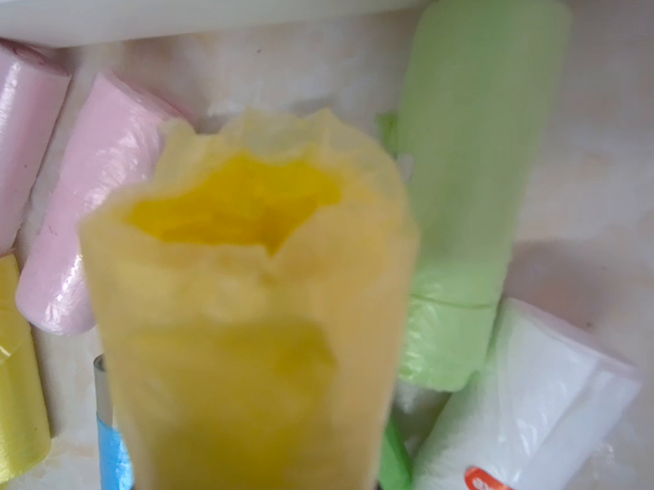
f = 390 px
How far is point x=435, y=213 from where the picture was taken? It's 15.3 cm away.
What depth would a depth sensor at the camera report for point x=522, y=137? Looks like 15.1 cm.
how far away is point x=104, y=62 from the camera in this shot I'd say 20.5 cm.
